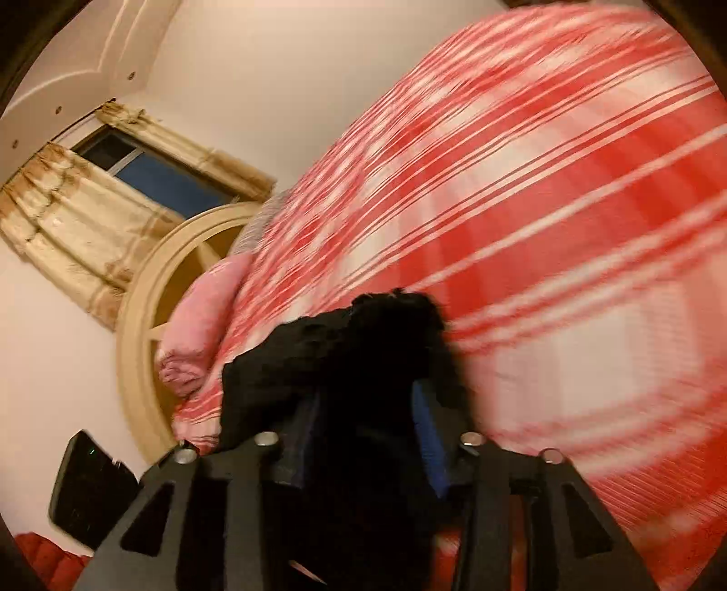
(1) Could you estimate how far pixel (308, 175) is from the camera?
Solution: It's roughly 1.256 meters from the lens.
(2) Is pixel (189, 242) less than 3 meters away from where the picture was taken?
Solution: Yes
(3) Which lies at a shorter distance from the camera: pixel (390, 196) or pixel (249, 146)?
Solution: Pretty sure it's pixel (390, 196).
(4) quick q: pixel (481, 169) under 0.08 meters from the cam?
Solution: No
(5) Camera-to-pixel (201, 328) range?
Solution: Estimated at 0.790 meters.
